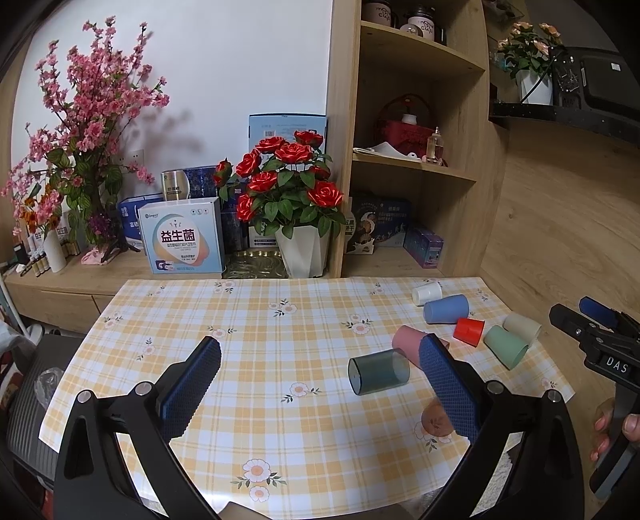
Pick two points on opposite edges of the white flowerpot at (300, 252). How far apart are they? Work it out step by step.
Physical size: about 13.2 cm
Edges: (282, 255), (327, 249)
Size in pixels = sqrt((327 - 282)^2 + (255 - 249)^2) = 45 px
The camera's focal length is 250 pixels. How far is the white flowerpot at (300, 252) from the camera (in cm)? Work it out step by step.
Depth = focal length * physical size / size in pixels = 250 * 13.2 / 45 = 73.3 cm
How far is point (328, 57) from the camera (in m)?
0.69
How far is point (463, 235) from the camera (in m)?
0.71
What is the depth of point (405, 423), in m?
0.33
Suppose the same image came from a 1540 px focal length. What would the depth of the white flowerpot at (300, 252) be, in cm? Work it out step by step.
Depth = focal length * physical size / size in pixels = 1540 * 13.2 / 45 = 451.7 cm
